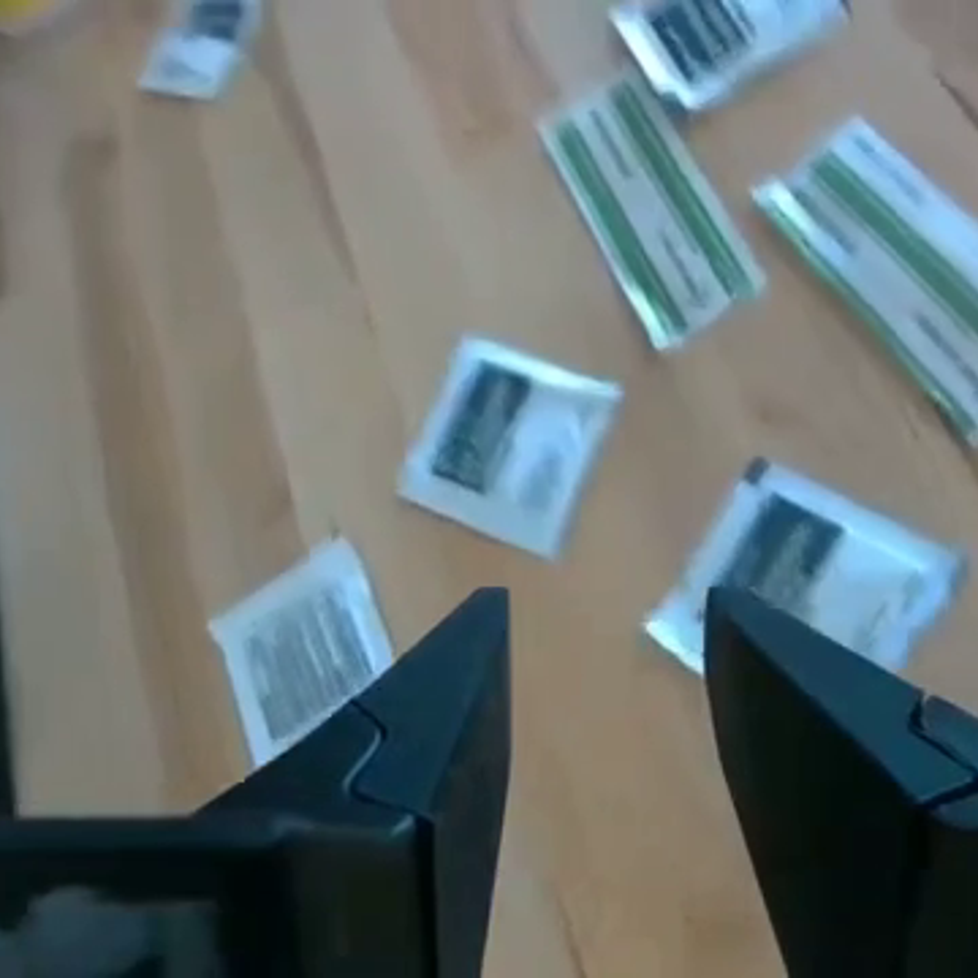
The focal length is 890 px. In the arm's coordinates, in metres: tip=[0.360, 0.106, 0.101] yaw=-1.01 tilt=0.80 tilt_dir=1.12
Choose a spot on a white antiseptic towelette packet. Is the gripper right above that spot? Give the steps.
White antiseptic towelette packet: pixel (835, 566)
Where the gripper would land: (822, 686)
Offset right in the picture ≈ 0.005 m
Offset up in the picture ≈ 0.027 m
Picture right, in the arm's axes = (cos(yaw), sin(yaw)) = (cos(-1.01), sin(-1.01)) = (0.532, -0.847)
Picture up, in the arm's axes = (-sin(yaw), cos(yaw)) = (0.847, 0.532)
Move = offset right * picture right + offset up * picture up = 0.005 * (0.532, -0.847) + 0.027 * (0.847, 0.532) = (0.026, 0.010) m
Target = tip + move = (0.360, 0.106) + (0.026, 0.010) = (0.386, 0.116) m
Length of the move = sqrt(0.026^2 + 0.010^2) = 0.028 m
Lined up (within 0.02 m)? 0.028 >= 0.02, so no
